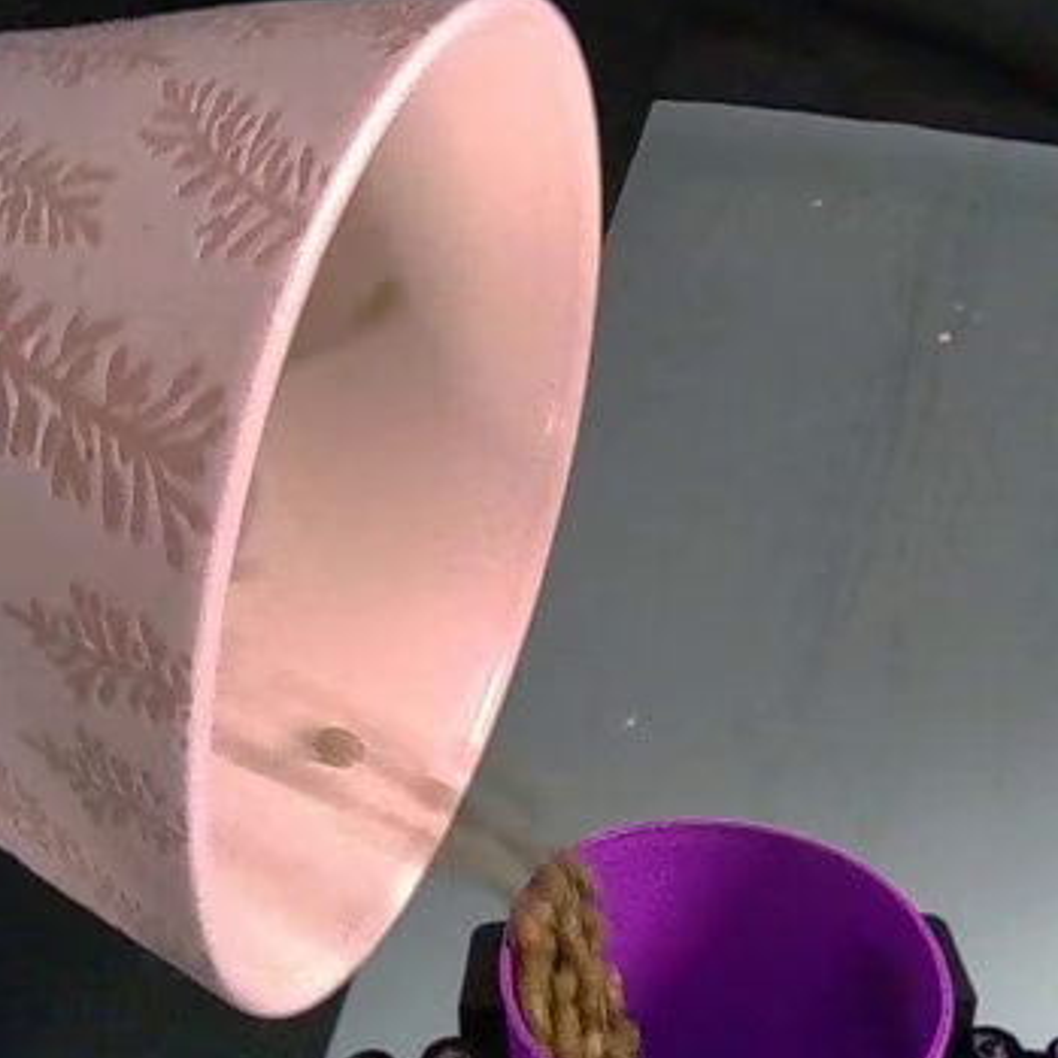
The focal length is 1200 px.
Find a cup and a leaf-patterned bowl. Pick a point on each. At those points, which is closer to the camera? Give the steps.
Cup: at (786, 980), depth ≈ 16.0 cm
Leaf-patterned bowl: at (131, 371), depth ≈ 10.6 cm
Depths: 10.6 < 16.0
Closer to the camera: leaf-patterned bowl
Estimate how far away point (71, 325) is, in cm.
11.0
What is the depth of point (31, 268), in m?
0.113
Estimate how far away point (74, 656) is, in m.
0.110
